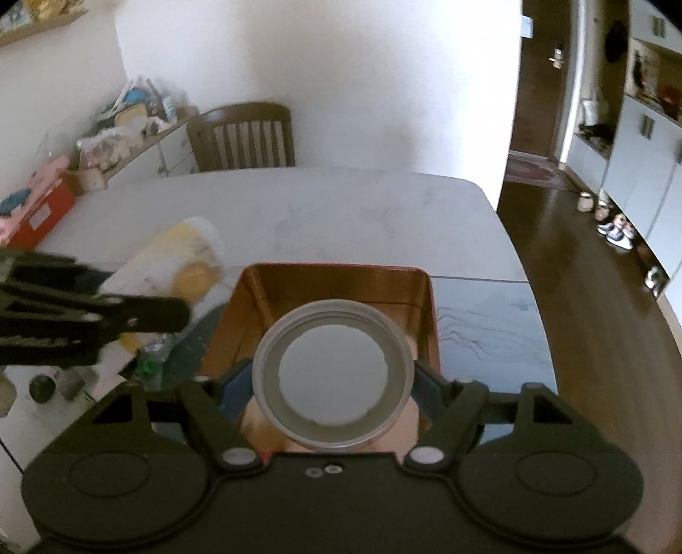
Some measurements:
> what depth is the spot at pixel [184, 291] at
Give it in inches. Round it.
6 inches
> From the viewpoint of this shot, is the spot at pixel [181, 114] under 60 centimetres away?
nope
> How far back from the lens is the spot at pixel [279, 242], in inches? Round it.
17 inches
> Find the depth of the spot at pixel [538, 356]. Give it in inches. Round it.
11 inches
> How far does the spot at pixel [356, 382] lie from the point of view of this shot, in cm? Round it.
13 centimetres
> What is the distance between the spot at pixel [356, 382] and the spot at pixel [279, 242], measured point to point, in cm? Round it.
34 centimetres
